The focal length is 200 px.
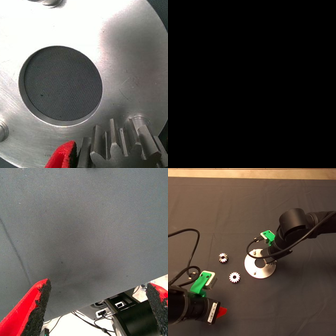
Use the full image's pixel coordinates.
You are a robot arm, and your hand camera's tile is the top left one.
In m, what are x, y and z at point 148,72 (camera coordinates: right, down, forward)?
(0.037, -0.007, 0.114)

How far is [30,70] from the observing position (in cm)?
12.9

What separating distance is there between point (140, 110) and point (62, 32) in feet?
0.209

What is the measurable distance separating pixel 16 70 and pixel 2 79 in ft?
0.034

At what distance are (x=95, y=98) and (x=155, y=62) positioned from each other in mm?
41

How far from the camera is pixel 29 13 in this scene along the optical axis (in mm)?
113

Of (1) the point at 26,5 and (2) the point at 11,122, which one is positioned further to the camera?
(2) the point at 11,122

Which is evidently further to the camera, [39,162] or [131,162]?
[39,162]

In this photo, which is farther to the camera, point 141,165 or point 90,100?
point 90,100

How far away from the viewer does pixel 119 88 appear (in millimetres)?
119

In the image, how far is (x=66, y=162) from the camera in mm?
79

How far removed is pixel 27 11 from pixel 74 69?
40 millimetres

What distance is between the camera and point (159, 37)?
10.9 centimetres

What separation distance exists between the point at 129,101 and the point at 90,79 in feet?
0.090

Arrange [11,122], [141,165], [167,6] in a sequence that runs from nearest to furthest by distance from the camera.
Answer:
[141,165]
[167,6]
[11,122]

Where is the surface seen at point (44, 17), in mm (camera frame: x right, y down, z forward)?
(-21, -35, 113)

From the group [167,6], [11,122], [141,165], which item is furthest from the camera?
[11,122]

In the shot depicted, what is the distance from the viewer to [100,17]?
0.359 ft

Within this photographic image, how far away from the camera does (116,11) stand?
0.108 metres

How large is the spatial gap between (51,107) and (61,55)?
1.36 inches

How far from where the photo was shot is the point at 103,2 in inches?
4.22

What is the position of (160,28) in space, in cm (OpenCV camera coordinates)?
(4.1, -3.0, 10.8)

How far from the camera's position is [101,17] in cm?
10.9
